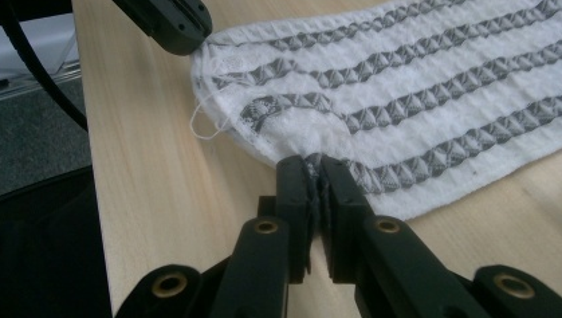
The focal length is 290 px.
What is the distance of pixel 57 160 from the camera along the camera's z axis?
2.830ft

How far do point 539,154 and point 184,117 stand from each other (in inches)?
7.30

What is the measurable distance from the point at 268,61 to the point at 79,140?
3.131 feet

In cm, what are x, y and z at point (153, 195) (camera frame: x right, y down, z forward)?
(-5.9, 1.7, 13.6)

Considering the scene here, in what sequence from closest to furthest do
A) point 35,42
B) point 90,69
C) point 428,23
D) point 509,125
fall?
1. point 509,125
2. point 90,69
3. point 428,23
4. point 35,42

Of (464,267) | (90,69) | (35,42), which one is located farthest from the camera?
(35,42)

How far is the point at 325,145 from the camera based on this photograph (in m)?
0.118

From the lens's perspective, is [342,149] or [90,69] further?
[90,69]

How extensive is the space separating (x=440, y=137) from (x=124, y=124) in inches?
6.64

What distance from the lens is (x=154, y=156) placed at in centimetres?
14.7

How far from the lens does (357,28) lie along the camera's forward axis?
0.646ft

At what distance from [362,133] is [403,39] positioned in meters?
0.085

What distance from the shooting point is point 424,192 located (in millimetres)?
136

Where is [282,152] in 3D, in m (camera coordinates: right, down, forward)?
(0.000, -0.003, 0.110)

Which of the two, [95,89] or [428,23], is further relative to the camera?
[428,23]

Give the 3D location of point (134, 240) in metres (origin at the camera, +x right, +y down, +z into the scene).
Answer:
(-0.063, 0.035, 0.125)

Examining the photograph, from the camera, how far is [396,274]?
0.174ft

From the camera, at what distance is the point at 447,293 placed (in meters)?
0.048

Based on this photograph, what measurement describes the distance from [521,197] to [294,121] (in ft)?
0.370

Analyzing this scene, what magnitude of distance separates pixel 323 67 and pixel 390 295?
0.148 metres

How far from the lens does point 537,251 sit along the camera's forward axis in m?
0.122

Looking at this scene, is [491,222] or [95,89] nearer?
[491,222]

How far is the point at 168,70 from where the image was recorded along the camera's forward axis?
177mm
